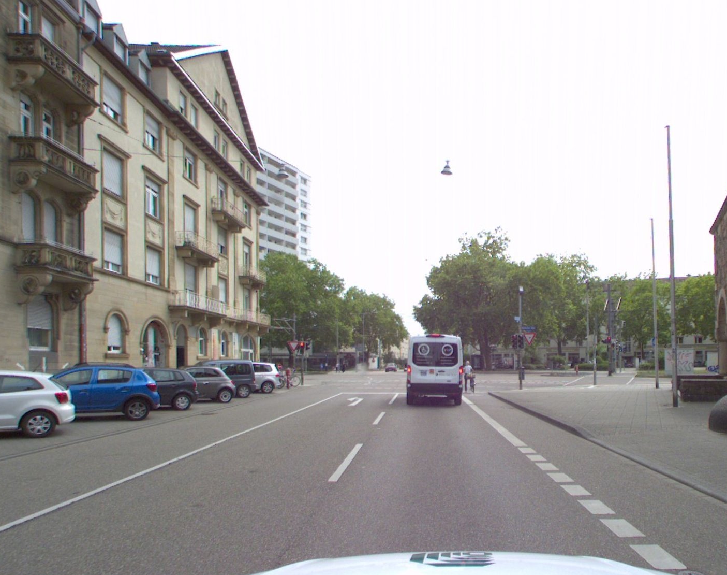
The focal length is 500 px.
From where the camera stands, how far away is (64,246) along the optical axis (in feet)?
74.8

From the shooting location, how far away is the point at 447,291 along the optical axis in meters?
69.3

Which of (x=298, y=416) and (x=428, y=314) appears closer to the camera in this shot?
(x=298, y=416)

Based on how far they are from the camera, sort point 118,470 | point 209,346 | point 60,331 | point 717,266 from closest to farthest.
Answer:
1. point 118,470
2. point 717,266
3. point 60,331
4. point 209,346

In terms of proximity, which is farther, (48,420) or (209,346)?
(209,346)

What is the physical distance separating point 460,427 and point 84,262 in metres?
17.5

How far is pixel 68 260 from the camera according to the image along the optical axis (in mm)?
21311

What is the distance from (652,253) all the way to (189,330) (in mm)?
26418

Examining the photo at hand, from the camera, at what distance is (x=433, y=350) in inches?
678

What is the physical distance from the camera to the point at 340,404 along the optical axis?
19.2 meters

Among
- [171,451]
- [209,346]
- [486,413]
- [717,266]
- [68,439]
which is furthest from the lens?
[209,346]

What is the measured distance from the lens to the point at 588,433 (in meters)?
9.60

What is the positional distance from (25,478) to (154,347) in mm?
24150

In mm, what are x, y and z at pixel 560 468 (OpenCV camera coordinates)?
(2803, 2518, 6495)

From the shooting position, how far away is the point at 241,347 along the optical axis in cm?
4190

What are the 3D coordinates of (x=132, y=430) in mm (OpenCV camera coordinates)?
(-5867, 3763, 13842)

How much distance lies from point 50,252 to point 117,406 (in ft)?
26.0

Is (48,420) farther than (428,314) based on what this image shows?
No

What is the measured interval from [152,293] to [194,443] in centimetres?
2054

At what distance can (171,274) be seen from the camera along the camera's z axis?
31.2 metres

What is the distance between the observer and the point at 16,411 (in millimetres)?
11956

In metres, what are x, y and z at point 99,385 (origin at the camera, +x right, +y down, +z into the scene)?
(-7.18, 2.81, 15.16)

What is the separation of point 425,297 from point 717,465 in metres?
71.2
